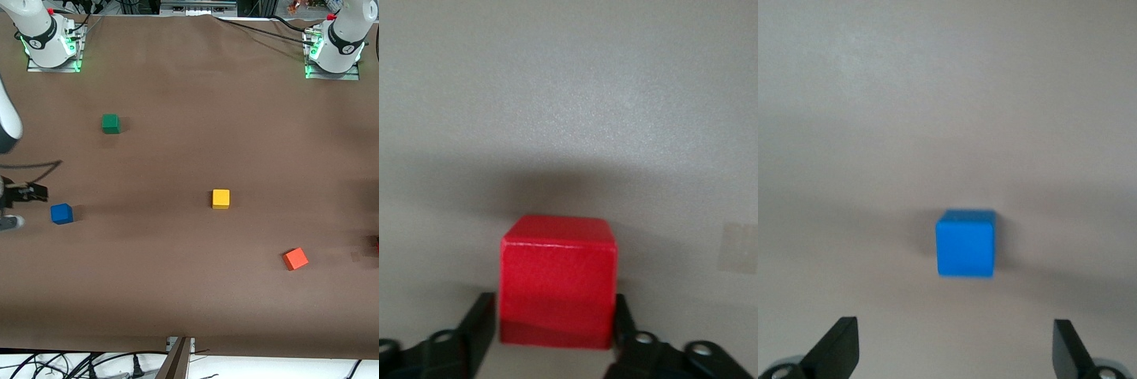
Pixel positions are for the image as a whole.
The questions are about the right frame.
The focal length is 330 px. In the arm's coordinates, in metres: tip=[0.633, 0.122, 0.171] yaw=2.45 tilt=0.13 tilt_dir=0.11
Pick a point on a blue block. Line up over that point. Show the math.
Blue block: at (966, 243)
Going straight down, the gripper lands at: (979, 248)
Offset right in the image ≈ -0.011 m
Offset up in the image ≈ 0.005 m
Image right, in the arm's axes = (cos(yaw), sin(yaw)) = (cos(2.45), sin(2.45)) = (-0.770, 0.638)
Image up, in the arm's axes = (-sin(yaw), cos(yaw)) = (-0.638, -0.770)
Move = offset right * image right + offset up * image up = -0.011 * (-0.770, 0.638) + 0.005 * (-0.638, -0.770) = (0.005, -0.011) m
New position = tip + move = (0.633, 0.122) + (0.005, -0.011) = (0.638, 0.111) m
Distance to move = sqrt(0.005^2 + (-0.011)^2) = 0.012 m
Lined up before moving (within 0.02 m)? 0.012 < 0.02, so yes
